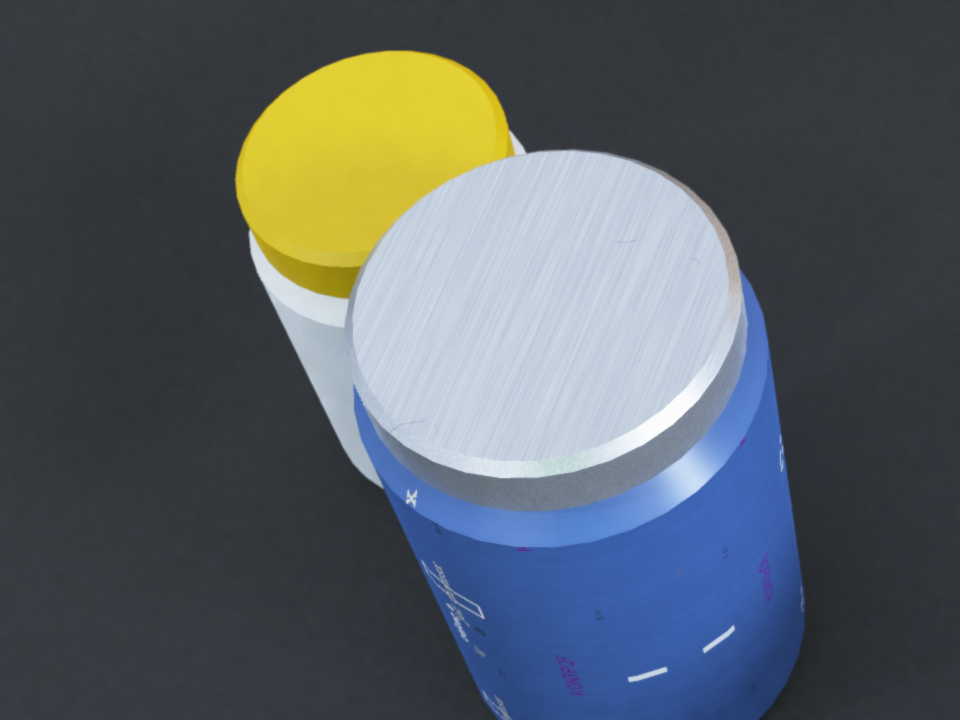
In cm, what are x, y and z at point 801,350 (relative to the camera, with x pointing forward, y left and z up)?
(46.9, -7.7, 0.2)

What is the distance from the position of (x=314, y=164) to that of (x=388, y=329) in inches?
2.94

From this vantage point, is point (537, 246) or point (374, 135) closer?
point (537, 246)

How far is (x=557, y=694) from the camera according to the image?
0.383 meters

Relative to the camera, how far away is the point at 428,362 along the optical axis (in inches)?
13.12

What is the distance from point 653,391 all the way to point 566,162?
2.10 inches

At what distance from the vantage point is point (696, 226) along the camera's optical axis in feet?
1.109

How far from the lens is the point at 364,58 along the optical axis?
0.417m

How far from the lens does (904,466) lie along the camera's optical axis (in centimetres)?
44.6

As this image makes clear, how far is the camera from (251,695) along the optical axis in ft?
1.465

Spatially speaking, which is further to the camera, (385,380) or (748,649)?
(748,649)

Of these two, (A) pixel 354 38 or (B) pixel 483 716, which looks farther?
(A) pixel 354 38

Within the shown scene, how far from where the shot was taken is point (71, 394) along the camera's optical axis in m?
0.507

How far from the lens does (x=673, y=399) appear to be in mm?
319

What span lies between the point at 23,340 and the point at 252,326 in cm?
6.4

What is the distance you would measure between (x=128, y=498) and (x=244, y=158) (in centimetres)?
11.5

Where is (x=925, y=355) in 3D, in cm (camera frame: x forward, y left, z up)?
(46.1, -10.5, 0.1)

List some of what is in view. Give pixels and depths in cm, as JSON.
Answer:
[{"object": "jar", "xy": [583, 440], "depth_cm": 31.8}]
